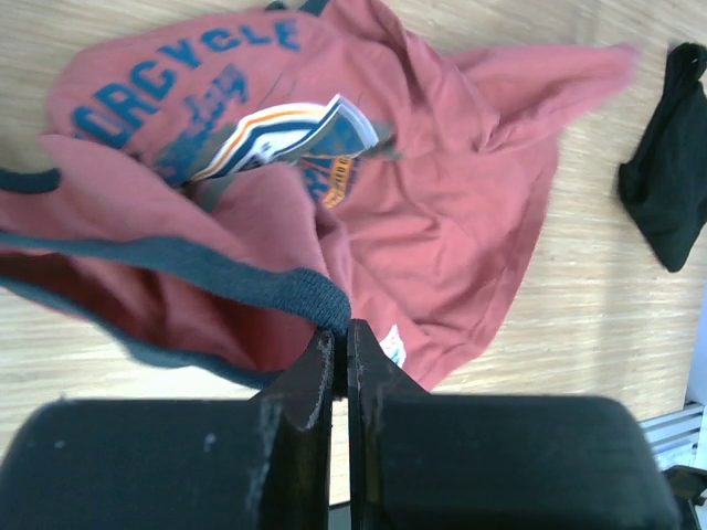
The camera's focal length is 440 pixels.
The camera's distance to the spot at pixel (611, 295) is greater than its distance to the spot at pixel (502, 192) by 13.9 centimeters.
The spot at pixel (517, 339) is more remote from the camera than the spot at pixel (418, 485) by 47.2 centimeters.
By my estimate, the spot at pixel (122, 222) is 21.6 centimeters from the camera.
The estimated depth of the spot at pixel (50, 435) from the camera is 3.2 centimeters.
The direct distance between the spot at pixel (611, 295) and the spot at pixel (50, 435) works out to 65.8 centimeters.
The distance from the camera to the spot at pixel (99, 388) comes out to 30.4 centimeters.
